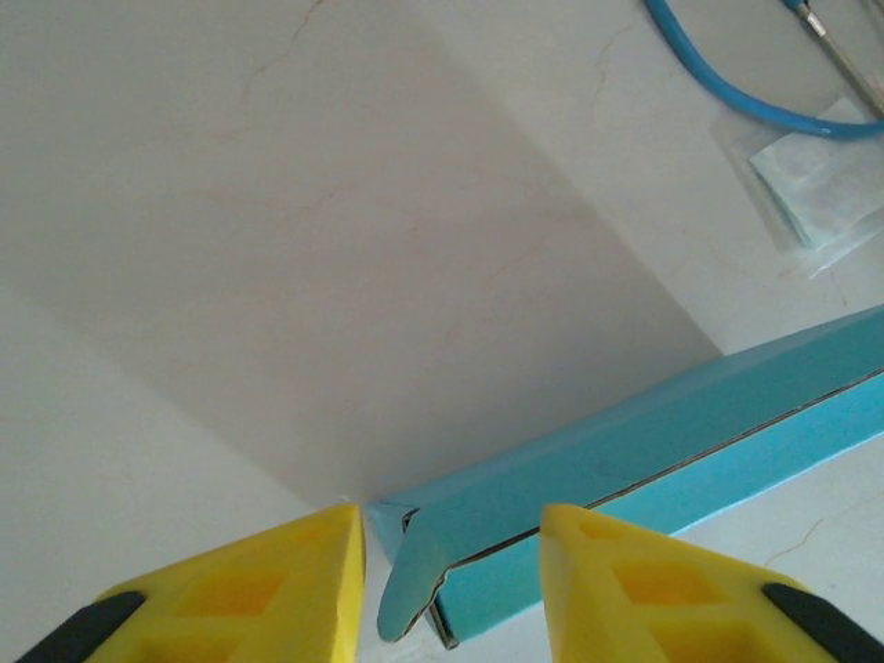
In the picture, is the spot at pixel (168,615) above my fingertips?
No

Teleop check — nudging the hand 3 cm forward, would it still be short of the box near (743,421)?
Yes

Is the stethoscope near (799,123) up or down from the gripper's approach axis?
Up

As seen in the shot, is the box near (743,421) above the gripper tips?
Yes

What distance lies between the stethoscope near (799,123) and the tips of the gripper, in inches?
13.3 in

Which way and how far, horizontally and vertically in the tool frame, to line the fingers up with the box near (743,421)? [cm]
Right: 8.8 cm, down: 2.2 cm

